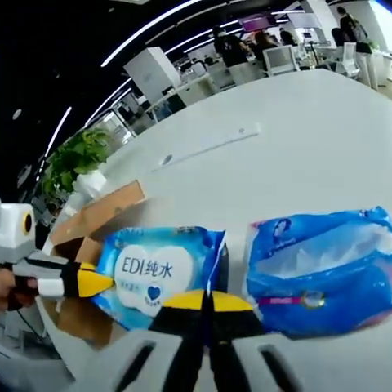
Can you estimate how far point (74, 206) is from the long white strip seen at (208, 147) (cm)? Approximately 101.6 cm.
Looking at this photo, what's the depth of point (285, 310) (cm)? Roughly 8.3 cm.
What's the length of the vector from point (179, 170) to point (285, 310) (cm)? 33.9 cm
What is the depth separation between point (268, 206) and point (74, 206), the farther of the two (cm)? Something like 74.2 cm.
